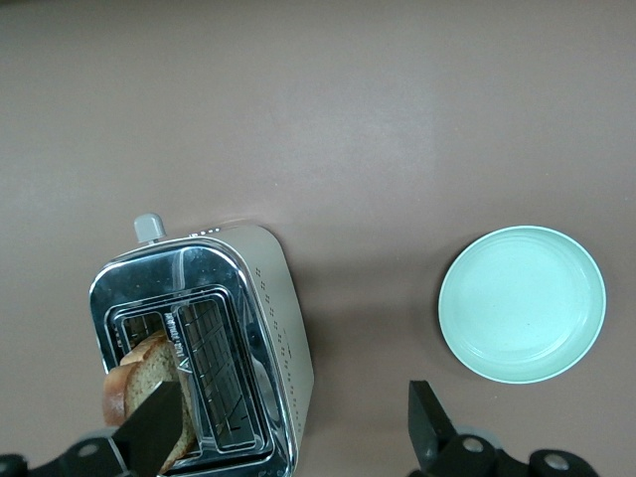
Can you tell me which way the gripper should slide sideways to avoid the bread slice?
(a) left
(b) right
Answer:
b
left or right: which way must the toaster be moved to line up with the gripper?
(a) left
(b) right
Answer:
b
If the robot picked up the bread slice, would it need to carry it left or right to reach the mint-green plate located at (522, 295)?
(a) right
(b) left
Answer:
a
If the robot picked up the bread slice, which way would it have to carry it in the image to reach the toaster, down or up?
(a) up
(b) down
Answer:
a
